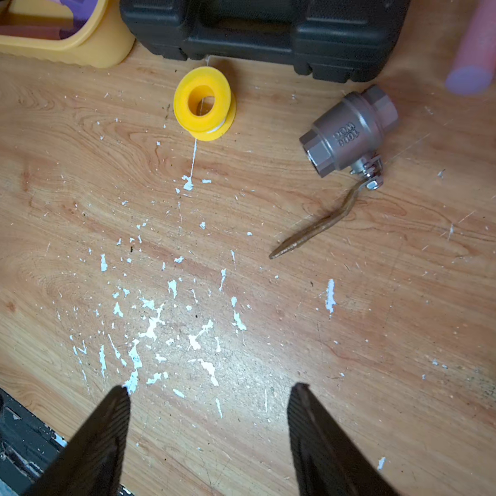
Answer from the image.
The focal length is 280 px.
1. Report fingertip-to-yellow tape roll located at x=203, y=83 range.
25.7 cm
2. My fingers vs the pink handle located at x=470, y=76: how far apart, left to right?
right: 17.6 cm
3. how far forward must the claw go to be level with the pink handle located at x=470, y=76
15.4 cm
